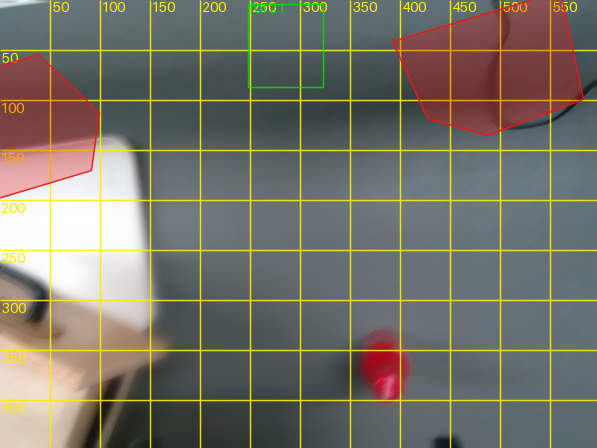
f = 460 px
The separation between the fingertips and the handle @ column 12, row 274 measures 333 mm.
